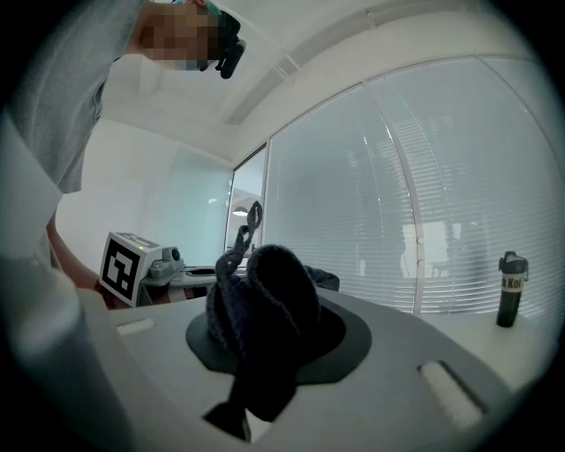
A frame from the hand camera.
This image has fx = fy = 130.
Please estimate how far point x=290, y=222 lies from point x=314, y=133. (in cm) I get 73 cm.
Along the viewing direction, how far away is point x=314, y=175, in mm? I'd say 880 mm.
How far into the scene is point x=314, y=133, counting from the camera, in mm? I'd estimate 923 mm.
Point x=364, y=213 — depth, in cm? Its depth is about 62 cm.
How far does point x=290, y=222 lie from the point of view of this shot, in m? Roughly 0.97 m from the viewpoint.
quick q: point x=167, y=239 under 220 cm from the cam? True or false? true
